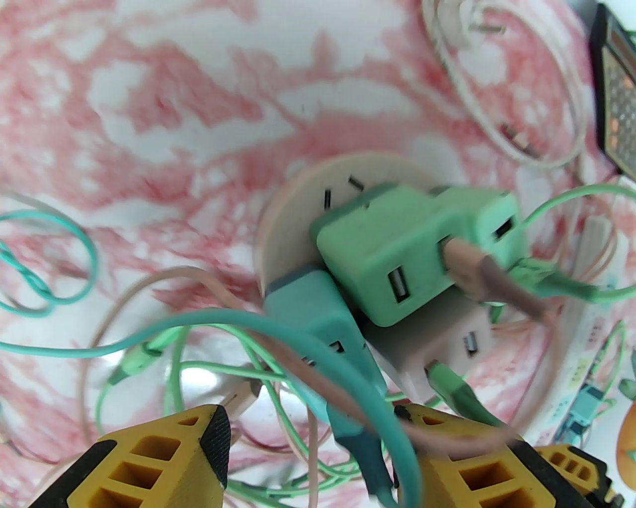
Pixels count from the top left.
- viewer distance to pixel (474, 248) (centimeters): 8.3
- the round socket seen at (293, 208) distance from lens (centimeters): 12.8
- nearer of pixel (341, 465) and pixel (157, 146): pixel (157, 146)
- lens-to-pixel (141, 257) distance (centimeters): 14.5
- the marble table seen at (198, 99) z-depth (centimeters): 13.6
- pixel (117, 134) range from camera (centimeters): 12.9
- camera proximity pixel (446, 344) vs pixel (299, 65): pixel (446, 344)
